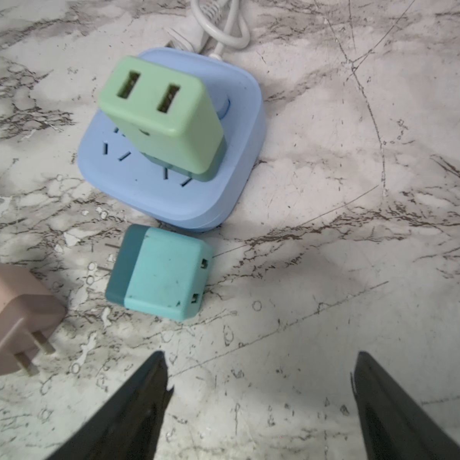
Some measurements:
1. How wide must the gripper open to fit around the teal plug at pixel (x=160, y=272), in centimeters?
roughly 4.9 cm
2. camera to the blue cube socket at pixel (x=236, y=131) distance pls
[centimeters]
roughly 14.6 cm
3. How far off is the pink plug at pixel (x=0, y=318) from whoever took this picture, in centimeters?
roughly 13.6 cm
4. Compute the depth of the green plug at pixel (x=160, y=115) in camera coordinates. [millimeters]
roughly 97 mm
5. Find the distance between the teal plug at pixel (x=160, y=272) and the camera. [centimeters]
roughly 13.4 cm
